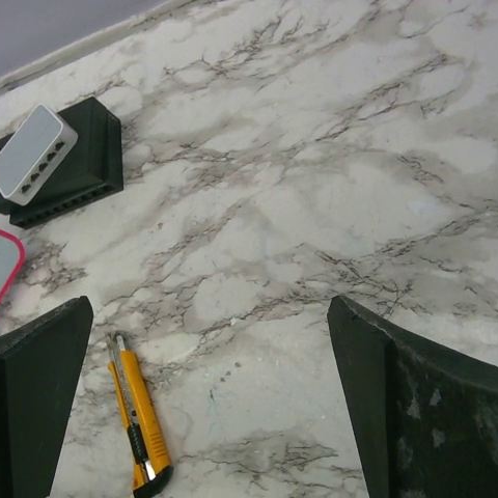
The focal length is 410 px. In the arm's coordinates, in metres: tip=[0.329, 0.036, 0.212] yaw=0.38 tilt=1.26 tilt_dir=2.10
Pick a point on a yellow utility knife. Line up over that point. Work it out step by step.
Yellow utility knife: pixel (153, 467)
Going straight down, the gripper lands at: (329, 356)
Offset right in the picture ≈ -0.151 m
Offset up in the picture ≈ -0.083 m
Picture right, in the arm's axes = (cos(yaw), sin(yaw)) = (cos(0.38), sin(0.38)) = (0.929, 0.371)
Picture up, in the arm's axes = (-sin(yaw), cos(yaw)) = (-0.371, 0.929)
Move = offset right × picture right + offset up × picture up = -0.151 × (0.929, 0.371) + (-0.083) × (-0.371, 0.929) = (-0.109, -0.133) m
New position = tip + move = (0.329, 0.036) + (-0.109, -0.133) = (0.220, -0.097) m
Length of the move = √((-0.109)² + (-0.133)²) = 0.172 m
Lined up before moving (within 0.02 m)? 0.172 ≥ 0.02, so no
